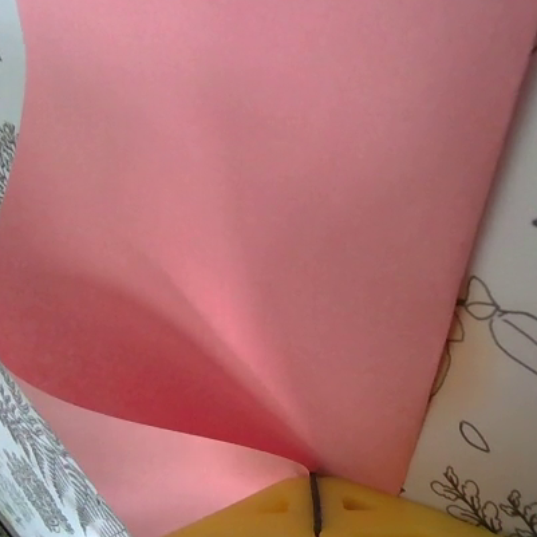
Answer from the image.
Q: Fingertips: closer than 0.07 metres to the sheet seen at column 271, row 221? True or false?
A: True
